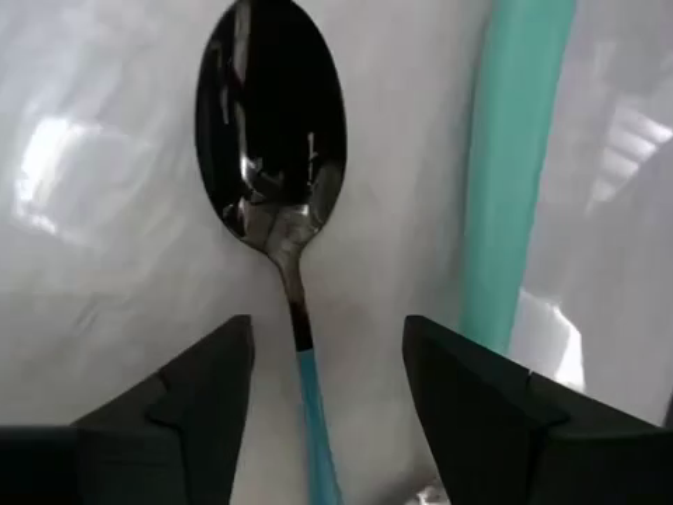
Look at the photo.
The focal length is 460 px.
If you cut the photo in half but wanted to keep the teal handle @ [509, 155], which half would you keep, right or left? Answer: right
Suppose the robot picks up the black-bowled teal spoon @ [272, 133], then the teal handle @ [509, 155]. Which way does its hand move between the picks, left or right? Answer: right
